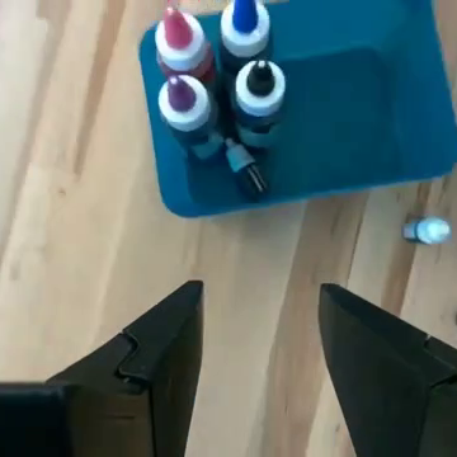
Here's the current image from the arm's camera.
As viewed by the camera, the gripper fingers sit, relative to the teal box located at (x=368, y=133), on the left.
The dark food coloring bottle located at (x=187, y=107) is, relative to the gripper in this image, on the left.
